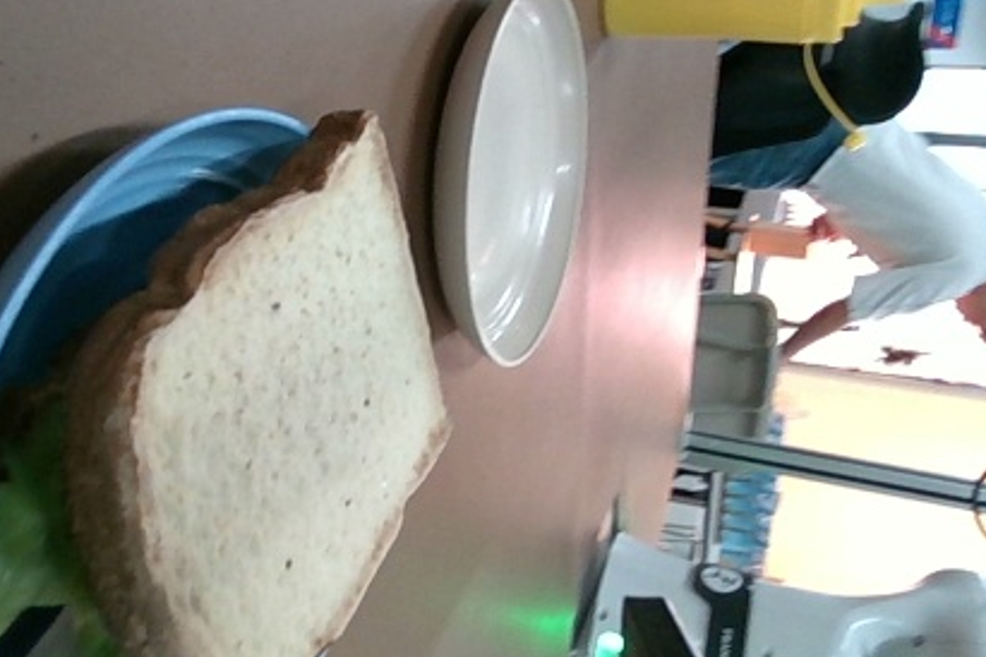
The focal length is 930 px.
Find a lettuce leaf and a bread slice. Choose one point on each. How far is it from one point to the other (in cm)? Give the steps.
Lettuce leaf: at (17, 559), depth ≈ 17.2 cm
Bread slice: at (257, 418), depth ≈ 20.7 cm
Difference across the image ≈ 4.5 cm
Depth difference = 20.7 − 17.2 = 3.5 cm
Distance = √(difference across the image² + depth difference²) = √(4.5² + 3.5²) = 5.7 cm
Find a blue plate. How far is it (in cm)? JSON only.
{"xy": [82, 260], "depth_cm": 22.2}
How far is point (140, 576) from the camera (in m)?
0.175
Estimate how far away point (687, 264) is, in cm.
138.0
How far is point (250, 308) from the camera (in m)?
0.204
